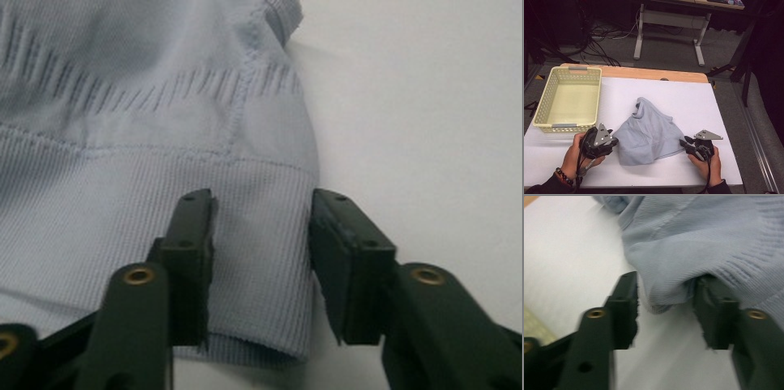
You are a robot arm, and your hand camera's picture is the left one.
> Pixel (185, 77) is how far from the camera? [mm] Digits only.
153
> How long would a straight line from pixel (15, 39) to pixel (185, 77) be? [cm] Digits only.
6.5
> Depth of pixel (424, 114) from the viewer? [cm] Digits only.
15.7
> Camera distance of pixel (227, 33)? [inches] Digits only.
6.3
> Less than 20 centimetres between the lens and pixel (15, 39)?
Yes.
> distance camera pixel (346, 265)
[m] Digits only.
0.073
